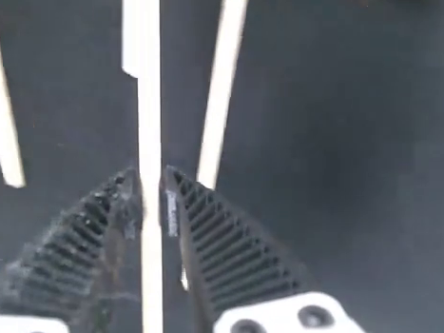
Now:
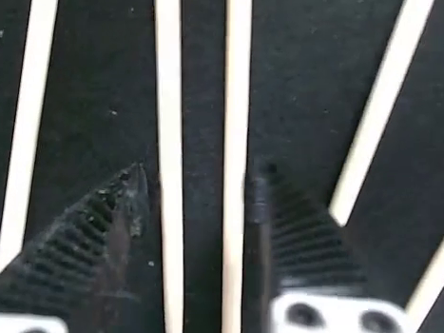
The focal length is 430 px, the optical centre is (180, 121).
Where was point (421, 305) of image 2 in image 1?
[223, 85]
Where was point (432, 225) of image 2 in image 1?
[209, 23]
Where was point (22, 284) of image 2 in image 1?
on the gripper
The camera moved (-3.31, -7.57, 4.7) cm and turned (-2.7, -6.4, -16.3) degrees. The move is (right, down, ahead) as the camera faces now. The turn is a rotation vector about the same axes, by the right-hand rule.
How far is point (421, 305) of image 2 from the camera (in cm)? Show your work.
Same point in image 1: (223, 85)
Lens distortion: small
With the camera's turn undone = (223, 85) rotated by (2.7, 6.4, 16.3) degrees = (283, 85)
Shift in y = 85 - 305 = -220 px
Pixels from centre = 85 - 121 = -36 px
Depth = (focal length * move down - pixels from centre * move ahead) / shift = (430 * (-7.57) - (-36) * 4.7) / (-220) = (-3255.1 - (-169.2)) / (-220) = -3085.9 / (-220) = 14.0 cm
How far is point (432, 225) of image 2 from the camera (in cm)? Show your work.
Same point in image 1: (209, 23)
Lens distortion: small
With the camera's turn undone = (209, 23) rotated by (2.7, 6.4, 16.3) degrees = (288, 19)
Shift in y = 19 - 225 = -206 px
Pixels from centre = 19 - 121 = -102 px
Depth = (focal length * move down - pixels from centre * move ahead) / shift = (430 * (-7.57) - (-102) * 4.7) / (-206) = (-3255.1 - (-479.4)) / (-206) = -2775.7 / (-206) = 13.5 cm
